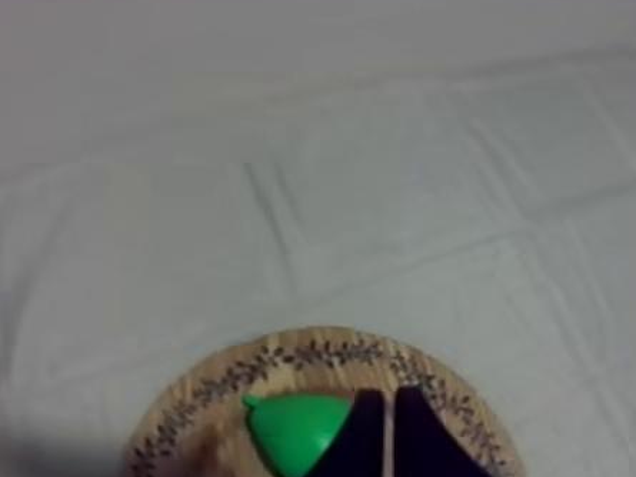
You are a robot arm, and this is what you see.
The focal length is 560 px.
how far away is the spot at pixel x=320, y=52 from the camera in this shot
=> 53.3 centimetres
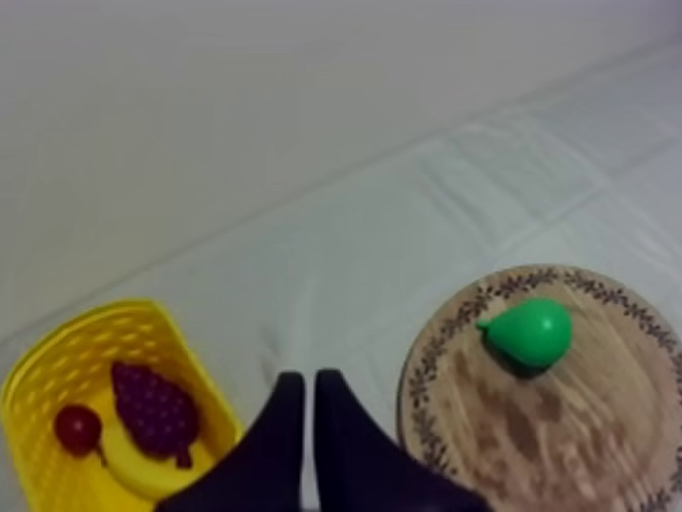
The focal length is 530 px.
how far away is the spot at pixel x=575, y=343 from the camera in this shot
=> 52.0 centimetres
